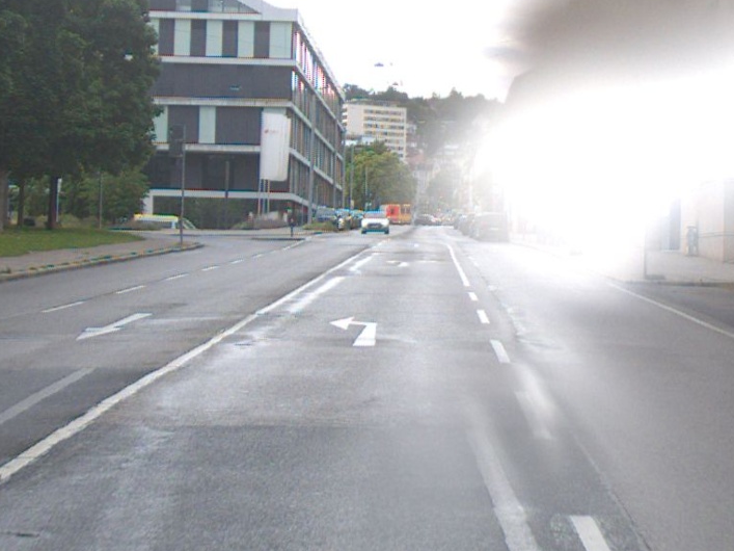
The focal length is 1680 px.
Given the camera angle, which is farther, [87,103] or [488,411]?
[87,103]

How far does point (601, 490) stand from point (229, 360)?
8.18 metres

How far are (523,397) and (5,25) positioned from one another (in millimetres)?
43949

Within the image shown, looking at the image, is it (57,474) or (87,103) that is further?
(87,103)

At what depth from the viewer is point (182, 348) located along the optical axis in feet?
59.1

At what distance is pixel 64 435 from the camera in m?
11.3

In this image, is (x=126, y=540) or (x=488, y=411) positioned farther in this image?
(x=488, y=411)

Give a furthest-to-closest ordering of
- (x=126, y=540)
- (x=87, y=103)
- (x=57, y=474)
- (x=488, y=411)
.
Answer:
(x=87, y=103)
(x=488, y=411)
(x=57, y=474)
(x=126, y=540)

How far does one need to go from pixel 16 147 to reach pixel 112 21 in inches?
396

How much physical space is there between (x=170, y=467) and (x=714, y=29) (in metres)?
51.0

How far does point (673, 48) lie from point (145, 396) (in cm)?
6375

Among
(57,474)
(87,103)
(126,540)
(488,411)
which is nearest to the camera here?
(126,540)

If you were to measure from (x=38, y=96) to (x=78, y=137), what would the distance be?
6541mm

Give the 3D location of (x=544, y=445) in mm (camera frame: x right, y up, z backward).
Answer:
(1162, -1059, -10983)

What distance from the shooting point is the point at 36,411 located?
12697mm

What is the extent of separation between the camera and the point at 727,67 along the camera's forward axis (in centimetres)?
5345

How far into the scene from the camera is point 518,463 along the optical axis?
10211mm

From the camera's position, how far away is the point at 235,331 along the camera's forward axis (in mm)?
20669

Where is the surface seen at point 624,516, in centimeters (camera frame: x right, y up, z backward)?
(131, -116, -851)

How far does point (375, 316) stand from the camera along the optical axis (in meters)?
24.1

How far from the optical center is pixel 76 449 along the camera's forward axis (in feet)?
35.3

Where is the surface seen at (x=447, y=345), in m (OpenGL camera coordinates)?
(0.91, -0.75, -18.79)

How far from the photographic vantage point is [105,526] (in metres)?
8.34
